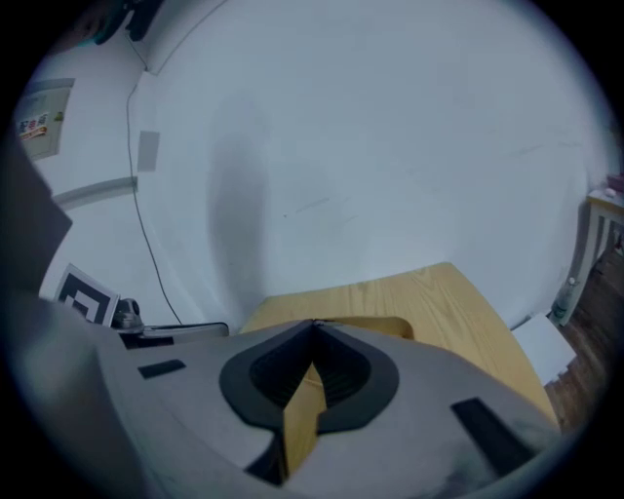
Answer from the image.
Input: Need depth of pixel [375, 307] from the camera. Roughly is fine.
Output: ~29 cm.
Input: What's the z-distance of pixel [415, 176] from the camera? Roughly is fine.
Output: ~27 cm.
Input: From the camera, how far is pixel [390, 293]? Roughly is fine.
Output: ~31 cm.
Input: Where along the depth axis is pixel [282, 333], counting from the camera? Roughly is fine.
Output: ~8 cm.
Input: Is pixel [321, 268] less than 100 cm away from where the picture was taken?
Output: Yes.
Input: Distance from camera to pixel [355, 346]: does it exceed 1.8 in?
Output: Yes.
